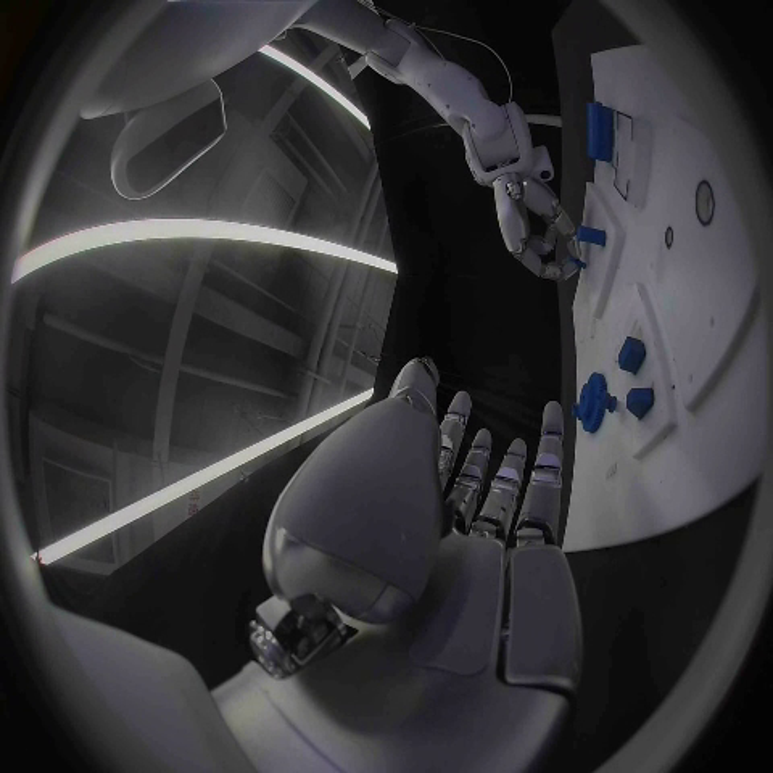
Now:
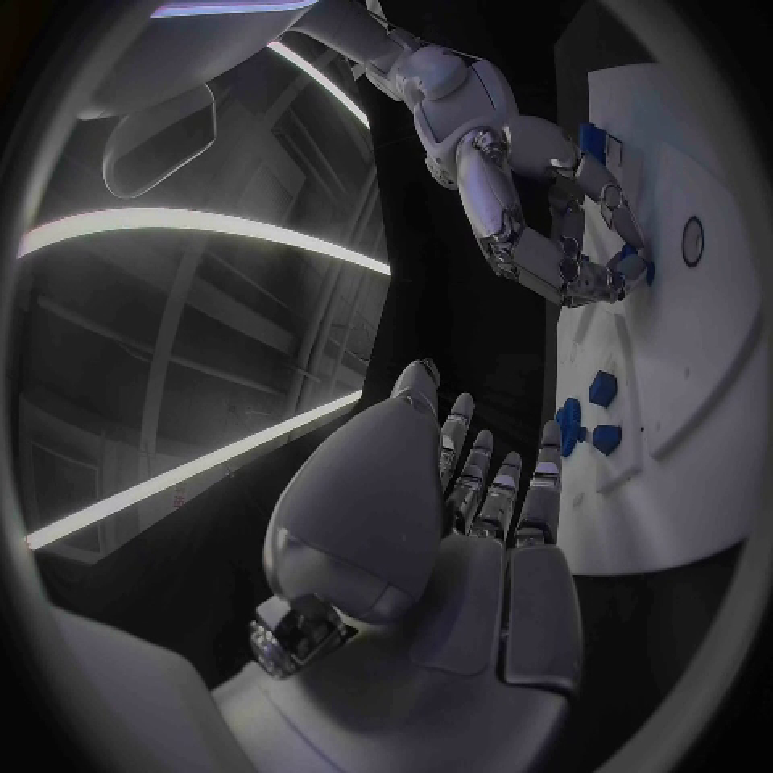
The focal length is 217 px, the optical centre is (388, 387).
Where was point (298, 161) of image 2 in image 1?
[299, 165]
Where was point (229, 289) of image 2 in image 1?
[236, 295]
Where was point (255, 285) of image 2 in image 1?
[261, 291]
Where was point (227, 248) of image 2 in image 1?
[232, 255]
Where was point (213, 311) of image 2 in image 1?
[220, 319]
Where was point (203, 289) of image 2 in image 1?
[210, 297]
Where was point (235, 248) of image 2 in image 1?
[240, 255]
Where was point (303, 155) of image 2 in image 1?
[303, 158]
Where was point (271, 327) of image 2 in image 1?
[279, 331]
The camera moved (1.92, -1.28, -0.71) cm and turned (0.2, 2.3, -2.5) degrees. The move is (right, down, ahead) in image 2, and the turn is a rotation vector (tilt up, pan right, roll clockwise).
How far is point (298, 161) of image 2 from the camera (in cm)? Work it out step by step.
Same point in image 1: (299, 165)
Lens distortion: too large to triangulate
Depth by eye ≈ 190.6 cm
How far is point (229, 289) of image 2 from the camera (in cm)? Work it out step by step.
Same point in image 1: (236, 295)
Lens distortion: too large to triangulate
Depth by eye ≈ 169.8 cm
